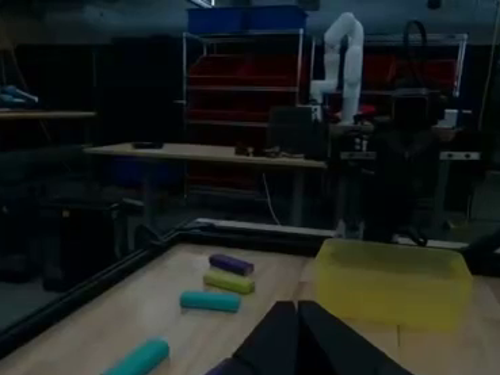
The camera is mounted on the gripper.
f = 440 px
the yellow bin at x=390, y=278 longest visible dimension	18.5 cm.
